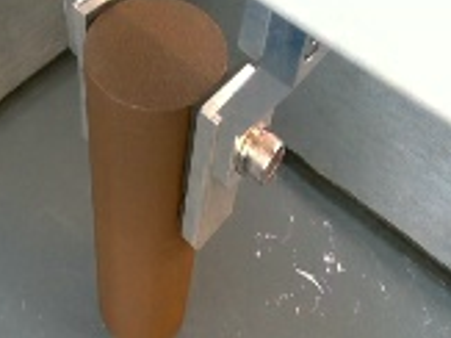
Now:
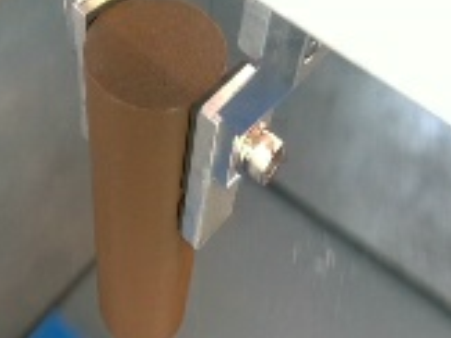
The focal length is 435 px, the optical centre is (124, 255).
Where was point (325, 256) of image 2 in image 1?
[323, 257]
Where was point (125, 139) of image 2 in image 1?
moved
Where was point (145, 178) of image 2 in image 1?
moved
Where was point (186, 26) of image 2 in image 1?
moved
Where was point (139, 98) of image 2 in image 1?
moved
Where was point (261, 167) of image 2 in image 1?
moved
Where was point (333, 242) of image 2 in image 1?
[342, 228]
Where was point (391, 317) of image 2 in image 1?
out of view
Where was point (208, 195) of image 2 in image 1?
moved
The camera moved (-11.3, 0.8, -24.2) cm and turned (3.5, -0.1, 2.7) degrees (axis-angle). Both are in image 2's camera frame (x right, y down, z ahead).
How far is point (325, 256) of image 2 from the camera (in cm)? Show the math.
In image 1: (323, 257)
Lens distortion: small
Without the rotation = (323, 257) rotated by (-3.5, 0.1, -2.7) degrees = (325, 274)
Parallax in y = 274 − 256 = 18 px
Pixels from centre = 274 − 255 = 19 px
Depth = (focal length × move down − pixels from centre × move ahead) / parallax = (435 × 0.8 − 19 × (-24.2)) / 18 = (348 − (-459.8)) / 18 = 807.8 / 18 = 44.9 cm
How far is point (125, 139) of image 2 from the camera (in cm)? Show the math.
In image 1: it moved, so can't triangulate
Depth by eye ≈ 11.9 cm
